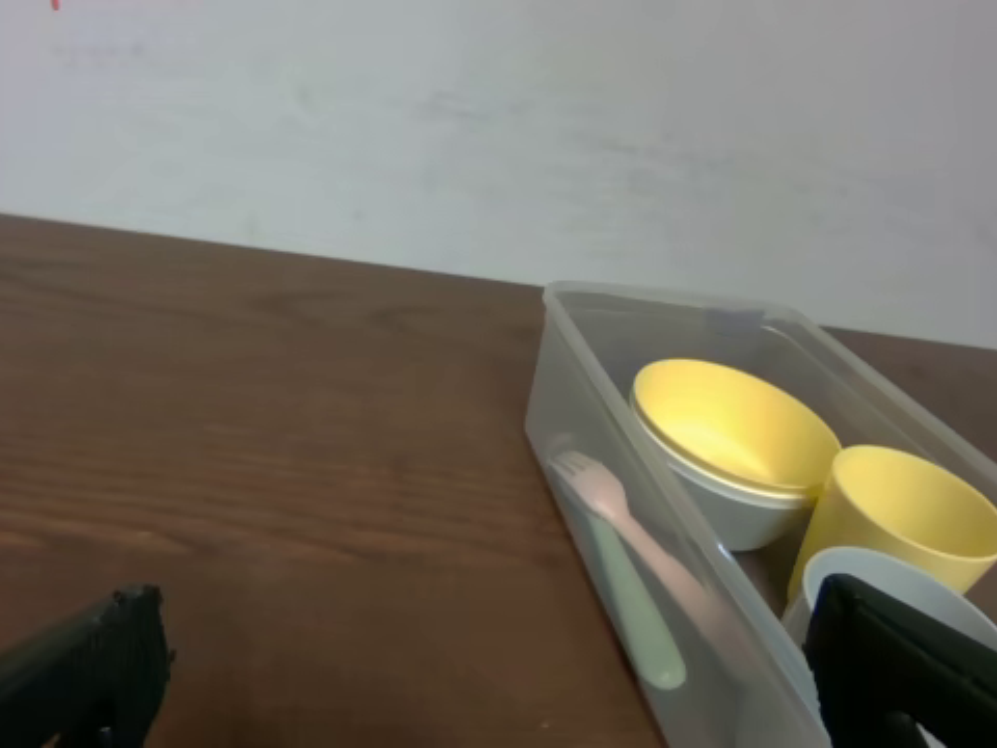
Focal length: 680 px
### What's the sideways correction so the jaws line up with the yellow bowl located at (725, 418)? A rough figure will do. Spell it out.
Sixteen centimetres right.

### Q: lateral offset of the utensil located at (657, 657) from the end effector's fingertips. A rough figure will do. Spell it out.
Eight centimetres right.

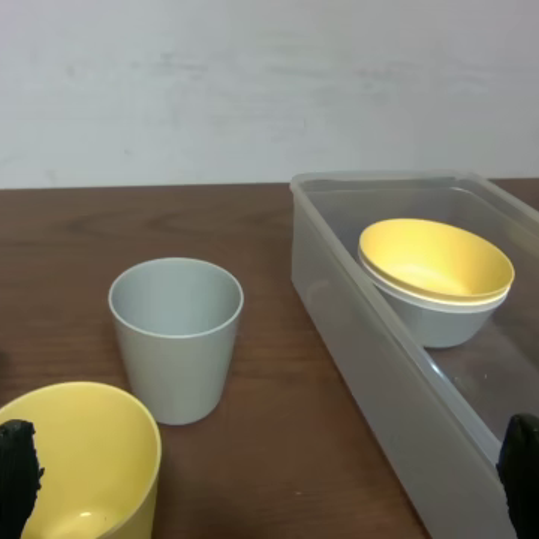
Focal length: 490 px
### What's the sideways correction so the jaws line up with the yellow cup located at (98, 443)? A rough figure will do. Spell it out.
Eight centimetres left.

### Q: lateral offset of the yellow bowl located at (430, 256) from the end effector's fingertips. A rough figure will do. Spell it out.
Fifteen centimetres right.

